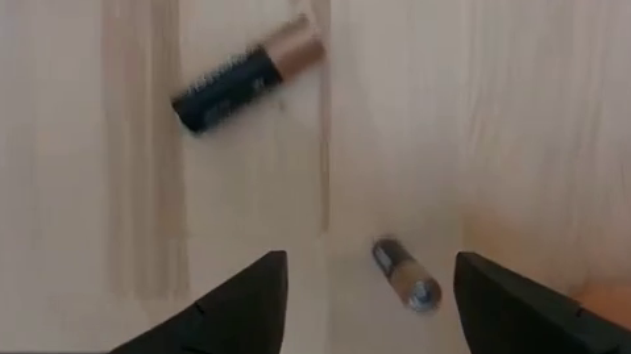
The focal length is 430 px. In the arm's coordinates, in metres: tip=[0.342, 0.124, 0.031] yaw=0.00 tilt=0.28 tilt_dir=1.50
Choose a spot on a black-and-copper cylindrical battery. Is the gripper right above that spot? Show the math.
Black-and-copper cylindrical battery: pixel (250, 75)
Going straight down, the gripper lands at: (365, 238)
Error right in the picture ≈ -0.035 m
Error up in the picture ≈ 0.050 m
Picture right, in the arm's axes = (cos(yaw), sin(yaw)) = (cos(0.00), sin(0.00)) = (1.000, 0.000)
Picture up, in the arm's axes = (-sin(yaw), cos(yaw)) = (0.000, 1.000)
Move = error right * picture right + error up * picture up = -0.035 * (1.000, 0.000) + 0.050 * (0.000, 1.000) = (-0.035, 0.050) m
New position = tip + move = (0.342, 0.124) + (-0.035, 0.050) = (0.307, 0.174) m
Length of the move = sqrt((-0.035)^2 + 0.050^2) = 0.061 m
Lined up (within 0.02 m)? 0.061 >= 0.02, so no
